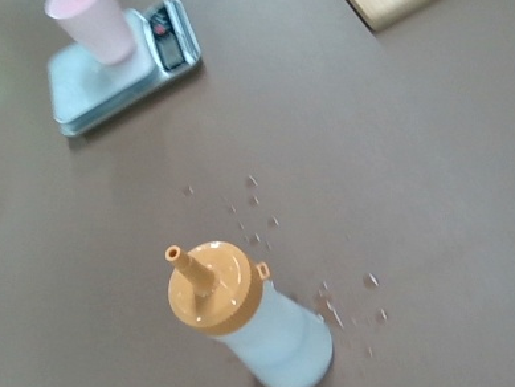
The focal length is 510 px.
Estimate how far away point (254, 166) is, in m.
0.530
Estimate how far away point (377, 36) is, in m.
0.544
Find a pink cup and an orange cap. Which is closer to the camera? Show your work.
Pink cup: pixel (81, 3), depth ≈ 56.9 cm
Orange cap: pixel (216, 284), depth ≈ 28.8 cm
Compare the depths: 28.8 < 56.9
Closer: orange cap
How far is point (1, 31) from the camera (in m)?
0.877
